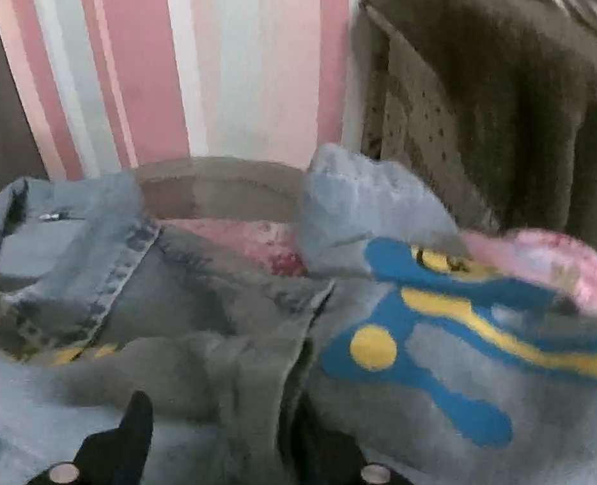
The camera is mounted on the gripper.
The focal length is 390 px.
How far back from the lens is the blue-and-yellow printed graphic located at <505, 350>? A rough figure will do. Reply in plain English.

The camera is 12 cm from the blue-and-yellow printed graphic located at <505, 350>.

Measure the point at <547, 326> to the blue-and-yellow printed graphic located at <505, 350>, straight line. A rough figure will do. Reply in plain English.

Estimated: 2 cm.

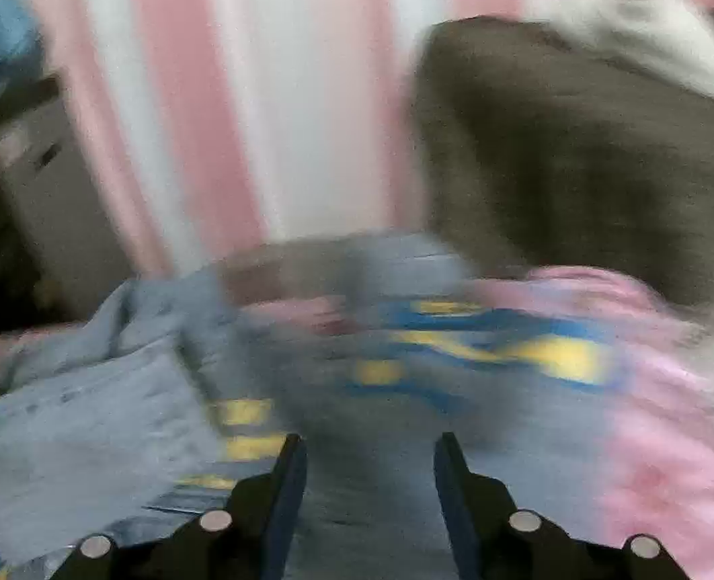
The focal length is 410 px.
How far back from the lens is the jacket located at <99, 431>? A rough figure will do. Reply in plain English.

The camera is 22 cm from the jacket located at <99, 431>.

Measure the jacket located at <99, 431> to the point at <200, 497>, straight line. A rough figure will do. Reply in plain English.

Estimated: 9 cm.

